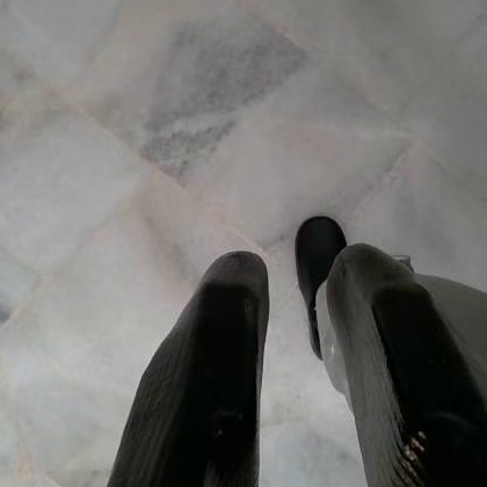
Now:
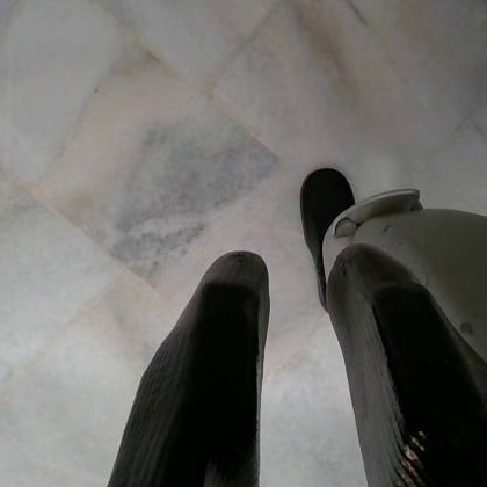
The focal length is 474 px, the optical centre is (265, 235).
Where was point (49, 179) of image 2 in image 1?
[80, 82]
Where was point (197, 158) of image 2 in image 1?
[226, 56]
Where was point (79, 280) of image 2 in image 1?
[109, 182]
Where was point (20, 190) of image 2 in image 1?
[52, 95]
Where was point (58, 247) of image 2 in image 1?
[88, 150]
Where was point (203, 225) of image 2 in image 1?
[232, 122]
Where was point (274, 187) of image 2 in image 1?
[301, 81]
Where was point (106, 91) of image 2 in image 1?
out of view
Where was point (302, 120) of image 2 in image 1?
[327, 15]
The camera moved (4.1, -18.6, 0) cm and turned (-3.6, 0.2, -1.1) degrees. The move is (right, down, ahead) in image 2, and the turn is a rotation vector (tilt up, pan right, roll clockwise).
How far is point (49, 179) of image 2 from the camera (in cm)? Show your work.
Match in image 1: (80, 82)
Lens distortion: small
Corrected for the turn = (80, 82) rotated by (3.6, -0.2, 1.1) degrees = (77, 44)
Disparity in y = 44 - 179 = -135 px
Pixels from centre = 44 - 235 = -191 px
Depth = (focal length * move down - pixels from centre * move ahead) / disparity = (474 * (-18.6) - (-191) * 0) / (-135) = (-8816.4 - 0) / (-135) = -8816.4 / (-135) = 65.3 cm
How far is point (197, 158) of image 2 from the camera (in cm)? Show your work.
Match in image 1: (226, 56)
Lens distortion: small
Corrected for the turn = (226, 56) rotated by (3.6, -0.2, 1.1) degrees = (227, 20)
Disparity in y = 20 - 158 = -138 px
Pixels from centre = 20 - 235 = -215 px
Depth = (focal length * move down - pixels from centre * move ahead) / disparity = (474 * (-18.6) - (-215) * 0) / (-138) = (-8816.4 - 0) / (-138) = -8816.4 / (-138) = 63.9 cm
